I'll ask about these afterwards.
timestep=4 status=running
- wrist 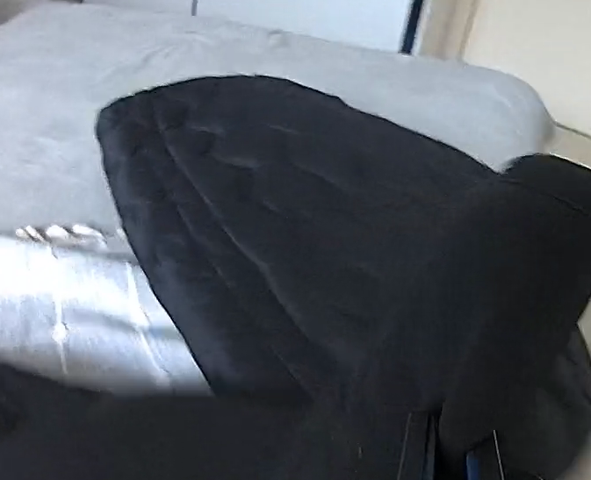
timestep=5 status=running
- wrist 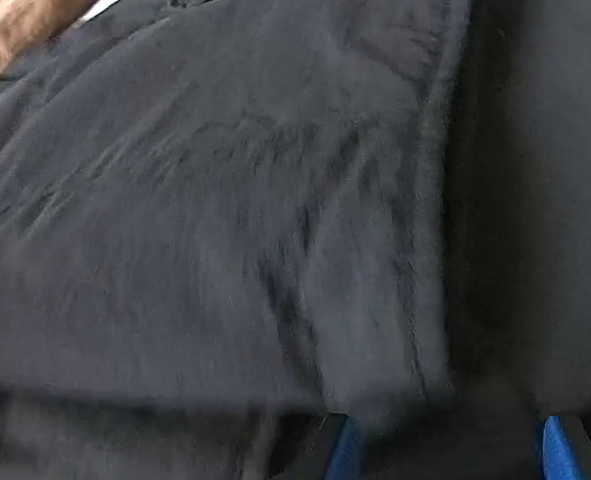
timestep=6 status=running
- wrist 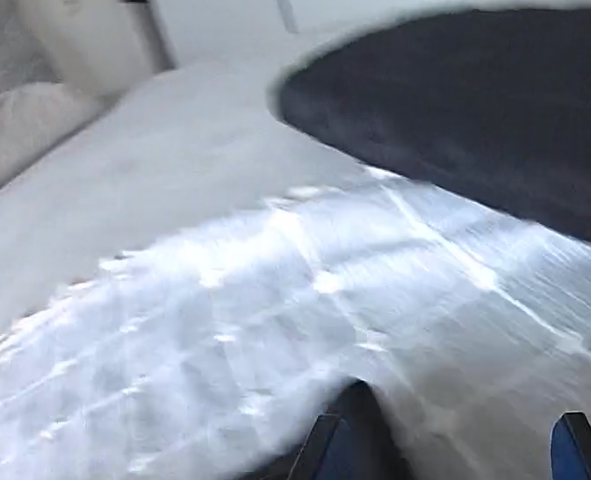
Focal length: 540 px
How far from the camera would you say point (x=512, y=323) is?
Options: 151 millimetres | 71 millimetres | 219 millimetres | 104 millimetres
219 millimetres
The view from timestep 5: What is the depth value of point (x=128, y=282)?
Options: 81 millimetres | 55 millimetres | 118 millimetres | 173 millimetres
173 millimetres
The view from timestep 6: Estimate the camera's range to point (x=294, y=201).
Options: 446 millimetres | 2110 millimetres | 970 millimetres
446 millimetres
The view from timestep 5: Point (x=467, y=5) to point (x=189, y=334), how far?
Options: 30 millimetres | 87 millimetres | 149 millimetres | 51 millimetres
149 millimetres
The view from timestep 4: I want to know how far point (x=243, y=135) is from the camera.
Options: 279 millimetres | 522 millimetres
522 millimetres
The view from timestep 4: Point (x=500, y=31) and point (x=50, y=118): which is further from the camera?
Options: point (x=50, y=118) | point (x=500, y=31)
point (x=500, y=31)
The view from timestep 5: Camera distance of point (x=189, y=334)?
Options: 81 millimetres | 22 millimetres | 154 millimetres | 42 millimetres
154 millimetres
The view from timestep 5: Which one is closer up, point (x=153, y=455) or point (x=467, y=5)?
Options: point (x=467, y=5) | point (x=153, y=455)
point (x=153, y=455)
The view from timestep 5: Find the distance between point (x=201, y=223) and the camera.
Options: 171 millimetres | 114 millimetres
171 millimetres
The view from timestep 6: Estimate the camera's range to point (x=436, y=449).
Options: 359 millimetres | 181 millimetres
181 millimetres
